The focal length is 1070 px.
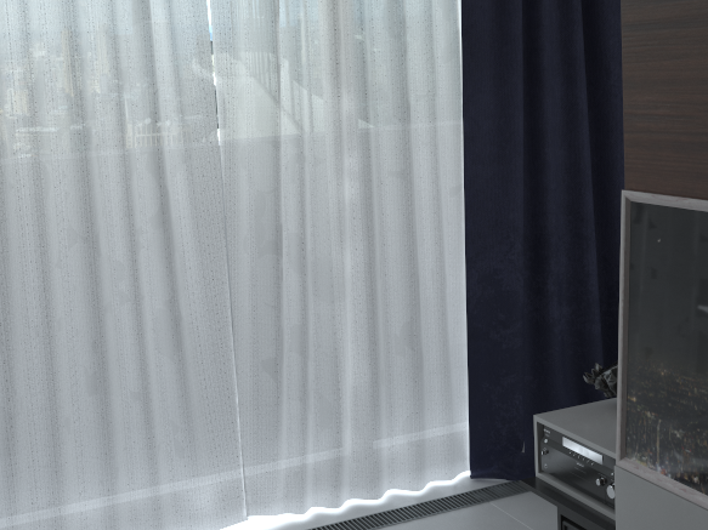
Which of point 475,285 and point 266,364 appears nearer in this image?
point 266,364

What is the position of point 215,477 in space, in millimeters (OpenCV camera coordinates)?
(-465, 709, 3623)

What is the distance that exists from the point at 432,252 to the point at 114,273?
115cm

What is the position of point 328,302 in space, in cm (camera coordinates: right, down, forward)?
(-9, 13, 370)

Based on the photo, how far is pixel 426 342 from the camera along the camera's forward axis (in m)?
3.93

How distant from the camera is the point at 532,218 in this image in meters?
4.04

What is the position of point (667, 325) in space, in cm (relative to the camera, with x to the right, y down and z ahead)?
(74, 14, 258)

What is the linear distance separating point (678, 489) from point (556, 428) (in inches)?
21.5

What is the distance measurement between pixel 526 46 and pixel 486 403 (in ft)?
4.34

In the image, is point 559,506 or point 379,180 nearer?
point 559,506

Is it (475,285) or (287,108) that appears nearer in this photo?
(287,108)

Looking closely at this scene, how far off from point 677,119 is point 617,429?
81 cm

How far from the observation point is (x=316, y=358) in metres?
3.75

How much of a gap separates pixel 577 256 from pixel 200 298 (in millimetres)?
1469

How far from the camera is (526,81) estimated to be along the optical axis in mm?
3948

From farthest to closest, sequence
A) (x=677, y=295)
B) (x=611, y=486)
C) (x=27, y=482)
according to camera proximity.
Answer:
(x=27, y=482)
(x=611, y=486)
(x=677, y=295)

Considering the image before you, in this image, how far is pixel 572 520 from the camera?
2.99 metres

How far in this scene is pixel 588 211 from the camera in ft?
13.3

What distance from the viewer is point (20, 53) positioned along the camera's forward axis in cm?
314

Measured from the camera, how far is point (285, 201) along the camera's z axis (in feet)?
11.9

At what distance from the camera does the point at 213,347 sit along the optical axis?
355 centimetres

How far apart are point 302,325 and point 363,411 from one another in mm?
411

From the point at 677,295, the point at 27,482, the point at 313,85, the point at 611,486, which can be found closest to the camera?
the point at 677,295
